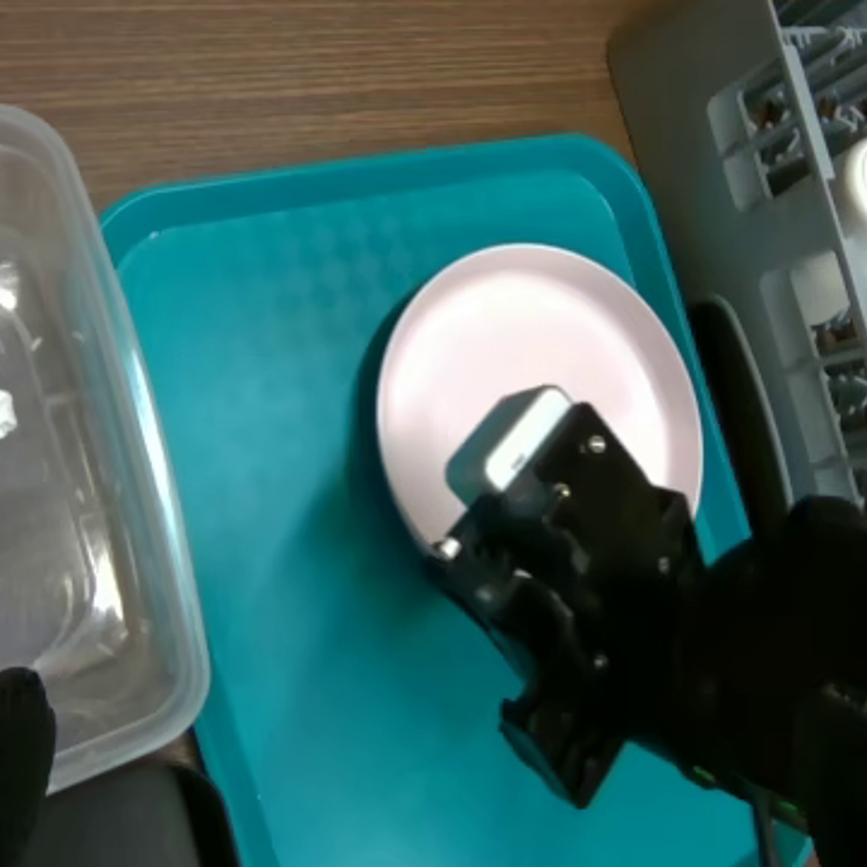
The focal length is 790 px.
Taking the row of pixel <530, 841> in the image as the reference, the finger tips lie above it.
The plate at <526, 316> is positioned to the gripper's right.
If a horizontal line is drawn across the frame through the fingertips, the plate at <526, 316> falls above it.
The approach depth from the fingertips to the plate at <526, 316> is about 30.9 centimeters.
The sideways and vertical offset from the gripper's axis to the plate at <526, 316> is 4.8 centimeters right and 4.7 centimeters down.
